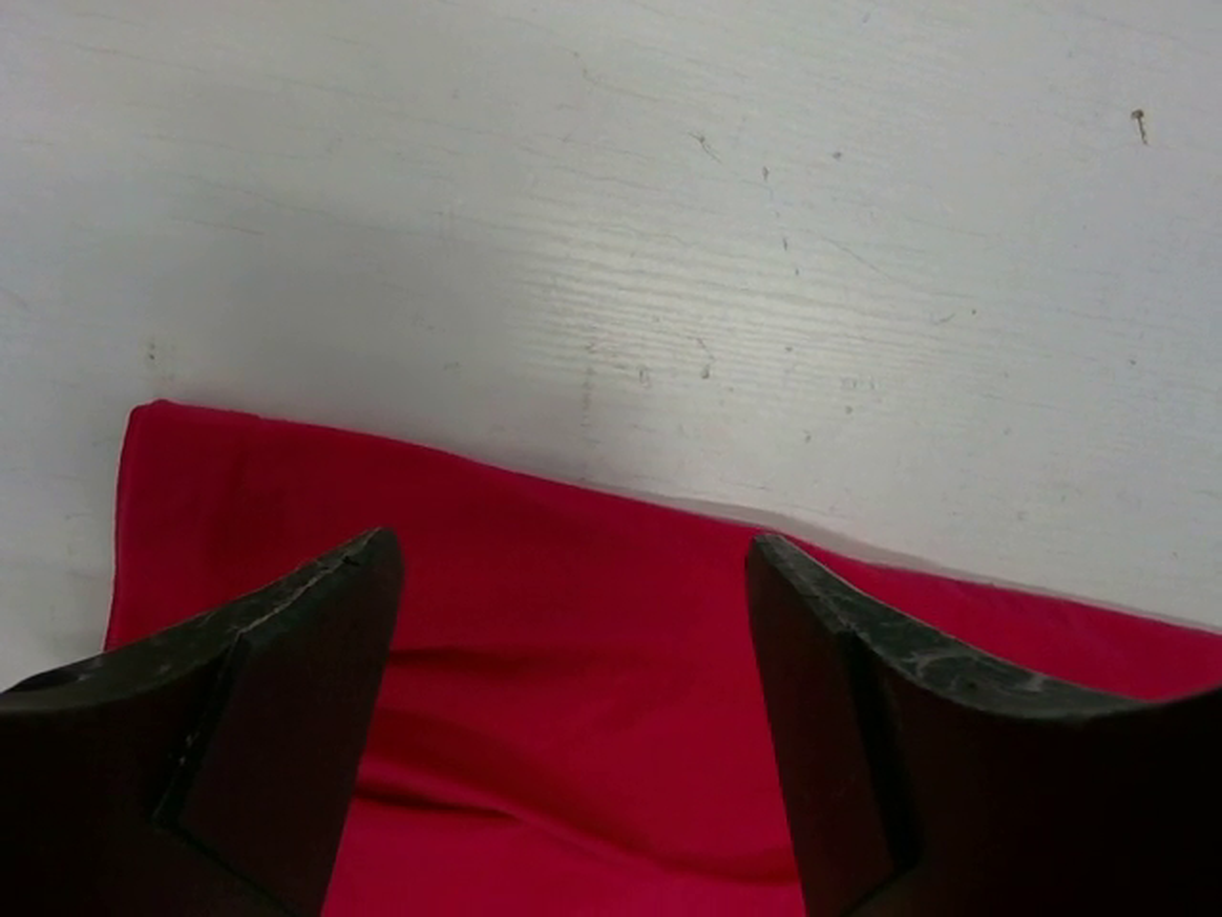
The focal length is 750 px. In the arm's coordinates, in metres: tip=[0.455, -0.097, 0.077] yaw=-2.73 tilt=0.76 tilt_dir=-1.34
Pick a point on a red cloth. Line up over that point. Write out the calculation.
Red cloth: pixel (566, 763)
Where the gripper would land: (544, 499)
Error right in the picture ≈ 0.006 m
Error up in the picture ≈ -0.079 m
Picture right, in the arm's axes = (cos(yaw), sin(yaw)) = (cos(-2.73), sin(-2.73)) = (-0.916, -0.400)
Picture up, in the arm's axes = (-sin(yaw), cos(yaw)) = (0.400, -0.916)
Move = error right × picture right + error up × picture up = 0.006 × (-0.916, -0.400) + (-0.079) × (0.400, -0.916) = (-0.037, 0.070) m
Target = tip + move = (0.455, -0.097) + (-0.037, 0.070) = (0.418, -0.027) m
Distance to move = √((-0.037)² + 0.070²) = 0.079 m
Lined up already (within 0.02 m)? 0.079 ≥ 0.02, so no
